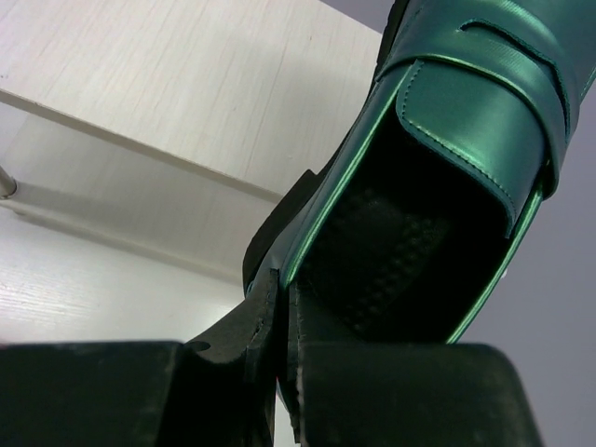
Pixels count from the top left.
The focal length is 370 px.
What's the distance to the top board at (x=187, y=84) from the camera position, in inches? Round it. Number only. 10
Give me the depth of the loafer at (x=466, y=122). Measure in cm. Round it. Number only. 11
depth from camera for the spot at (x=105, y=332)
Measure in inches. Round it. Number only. 19
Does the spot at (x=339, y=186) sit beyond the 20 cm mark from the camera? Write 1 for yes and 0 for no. 0
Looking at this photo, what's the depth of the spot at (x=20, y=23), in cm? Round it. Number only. 22
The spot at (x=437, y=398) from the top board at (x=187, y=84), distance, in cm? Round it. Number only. 27
